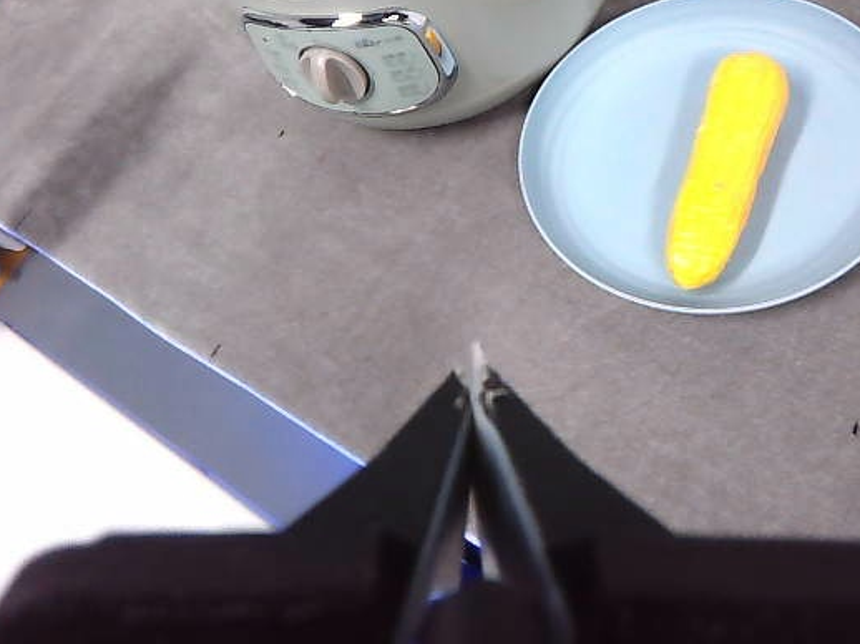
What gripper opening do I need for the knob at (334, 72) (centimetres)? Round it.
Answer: Around 4 centimetres across.
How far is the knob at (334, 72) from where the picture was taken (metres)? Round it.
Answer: Roughly 0.40 metres.
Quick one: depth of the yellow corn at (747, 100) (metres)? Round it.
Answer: Around 0.38 metres.
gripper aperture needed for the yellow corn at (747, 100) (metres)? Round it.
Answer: About 0.03 metres.
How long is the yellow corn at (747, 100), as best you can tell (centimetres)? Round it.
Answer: Looks like 13 centimetres.
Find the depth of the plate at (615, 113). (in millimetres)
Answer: I'd estimate 441 millimetres.
